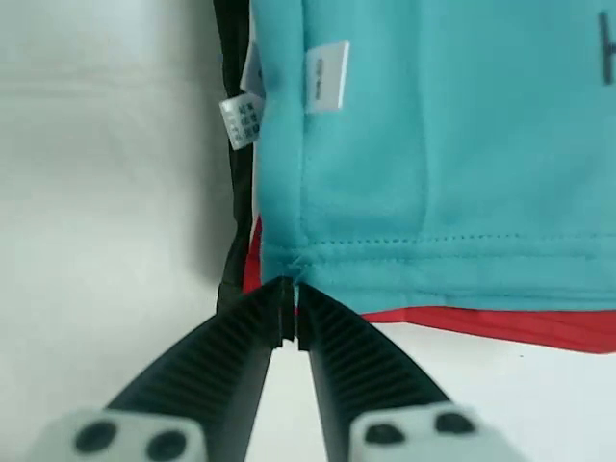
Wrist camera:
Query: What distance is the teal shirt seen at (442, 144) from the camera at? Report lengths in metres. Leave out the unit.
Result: 0.12
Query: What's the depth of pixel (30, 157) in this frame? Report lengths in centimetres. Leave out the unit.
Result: 17
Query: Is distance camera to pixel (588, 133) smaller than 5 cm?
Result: nope
